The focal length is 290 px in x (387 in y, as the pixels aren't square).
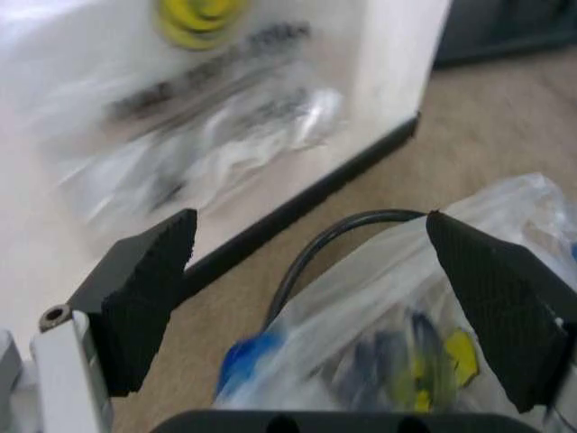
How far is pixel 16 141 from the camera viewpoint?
0.251m

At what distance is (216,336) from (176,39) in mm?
340

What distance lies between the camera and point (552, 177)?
26.82 inches

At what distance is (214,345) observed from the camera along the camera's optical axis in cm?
46.0

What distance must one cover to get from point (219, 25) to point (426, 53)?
0.504 meters

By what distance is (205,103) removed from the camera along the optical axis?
29.1cm

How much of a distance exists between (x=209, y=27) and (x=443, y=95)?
0.797 meters

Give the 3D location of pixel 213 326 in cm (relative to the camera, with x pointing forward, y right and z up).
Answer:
(47.6, -11.9, -13.4)

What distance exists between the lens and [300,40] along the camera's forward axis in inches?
13.15

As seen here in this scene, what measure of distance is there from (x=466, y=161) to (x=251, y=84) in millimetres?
607

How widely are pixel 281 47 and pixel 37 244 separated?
12.13 inches

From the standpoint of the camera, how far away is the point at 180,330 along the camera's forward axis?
46.9 centimetres

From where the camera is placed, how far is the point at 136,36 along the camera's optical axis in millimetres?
223

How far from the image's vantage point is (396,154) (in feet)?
2.311

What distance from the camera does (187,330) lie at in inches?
18.53

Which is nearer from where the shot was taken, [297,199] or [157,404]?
[157,404]

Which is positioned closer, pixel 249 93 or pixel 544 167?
pixel 249 93

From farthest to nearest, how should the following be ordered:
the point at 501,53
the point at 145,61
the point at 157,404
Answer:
1. the point at 501,53
2. the point at 157,404
3. the point at 145,61

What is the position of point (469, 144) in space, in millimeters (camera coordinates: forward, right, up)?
(734, 462, 136)

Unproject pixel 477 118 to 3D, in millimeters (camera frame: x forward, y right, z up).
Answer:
(792, 521, 200)

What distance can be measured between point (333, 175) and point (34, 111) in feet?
1.585

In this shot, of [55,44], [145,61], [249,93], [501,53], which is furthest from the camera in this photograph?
[501,53]

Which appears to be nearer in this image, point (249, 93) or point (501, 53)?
point (249, 93)
